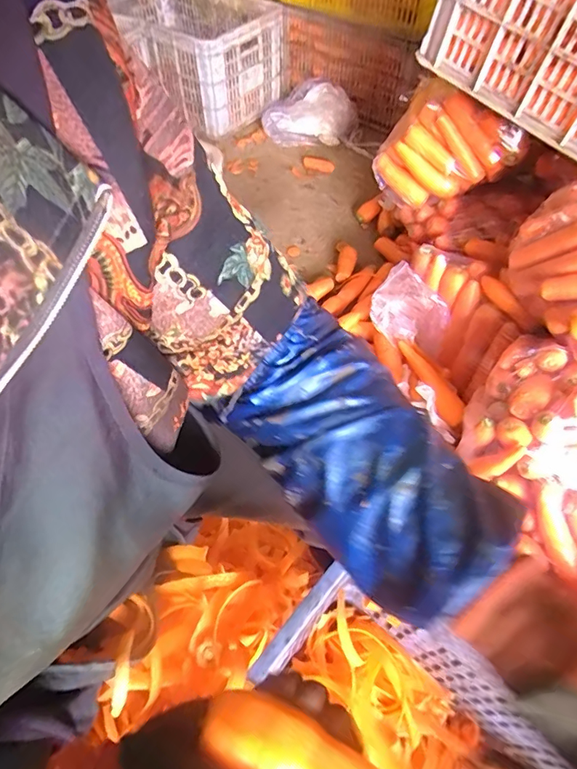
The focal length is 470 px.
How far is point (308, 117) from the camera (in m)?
1.382
